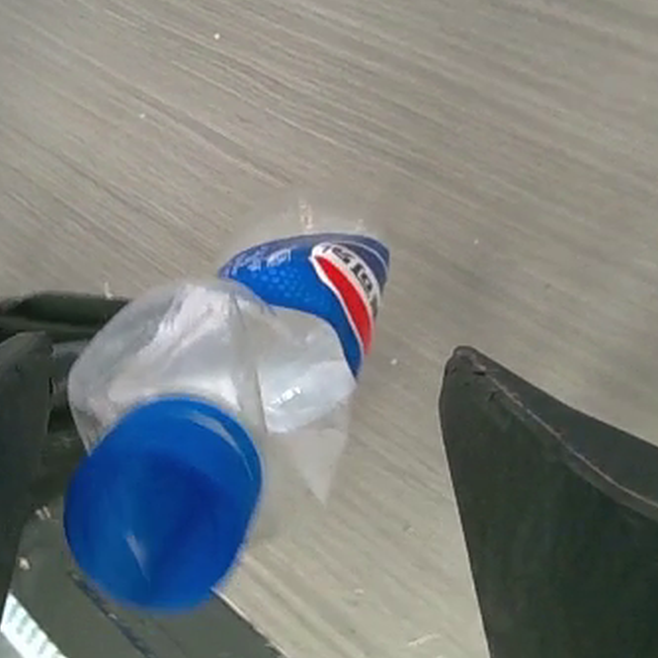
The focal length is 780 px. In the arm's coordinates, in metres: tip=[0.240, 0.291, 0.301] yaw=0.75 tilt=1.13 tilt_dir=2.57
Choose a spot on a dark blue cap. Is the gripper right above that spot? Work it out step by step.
Dark blue cap: at (164, 500)
Going straight down, the gripper lands at: (322, 372)
Gap right in the picture ≈ 0.002 m
Gap up in the picture ≈ -0.023 m
Picture right, in the arm's axes = (cos(yaw), sin(yaw)) = (cos(0.75), sin(0.75)) = (0.732, 0.682)
Picture up, in the arm's axes = (-sin(yaw), cos(yaw)) = (-0.682, 0.732)
Move = gap right × picture right + gap up × picture up = 0.002 × (0.732, 0.682) + (-0.023) × (-0.682, 0.732) = (0.017, -0.015) m
New position = tip + move = (0.240, 0.291) + (0.017, -0.015) = (0.257, 0.276) m
Length of the move = √(0.017² + (-0.015)²) = 0.023 m
Lined up (within 0.02 m)? 0.023 ≥ 0.02, so no
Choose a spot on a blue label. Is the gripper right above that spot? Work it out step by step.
Blue label: at (317, 289)
Going straight down, the gripper lands at: (322, 372)
Gap right in the picture ≈ -0.007 m
Gap up in the picture ≈ 0.023 m
Picture right, in the arm's axes = (cos(yaw), sin(yaw)) = (cos(0.75), sin(0.75)) = (0.732, 0.682)
Picture up, in the arm's axes = (-sin(yaw), cos(yaw)) = (-0.682, 0.732)
Move = gap right × picture right + gap up × picture up = -0.007 × (0.732, 0.682) + 0.023 × (-0.682, 0.732) = (-0.021, 0.012) m
New position = tip + move = (0.240, 0.291) + (-0.021, 0.012) = (0.219, 0.303) m
Length of the move = √((-0.021)² + 0.012²) = 0.024 m
Lined up (within 0.02 m)? 0.024 ≥ 0.02, so no
